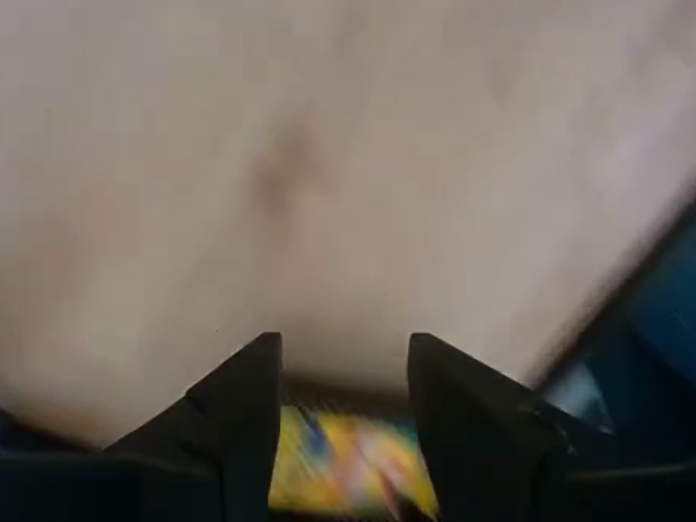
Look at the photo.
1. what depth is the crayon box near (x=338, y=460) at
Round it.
33 cm
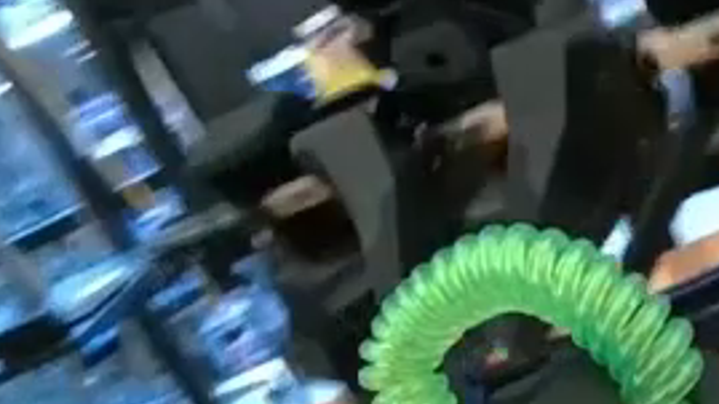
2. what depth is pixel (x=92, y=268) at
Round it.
348 cm
